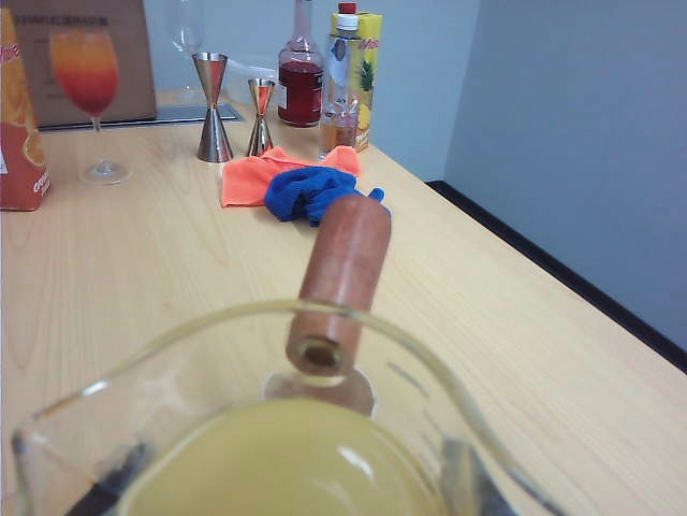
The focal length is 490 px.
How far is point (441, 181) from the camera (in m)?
2.64
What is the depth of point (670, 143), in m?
1.55
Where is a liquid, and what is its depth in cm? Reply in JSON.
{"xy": [298, 75], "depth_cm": 96.5}
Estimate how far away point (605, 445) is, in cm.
41.5
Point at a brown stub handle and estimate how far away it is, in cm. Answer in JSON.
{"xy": [347, 258], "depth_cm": 10.5}
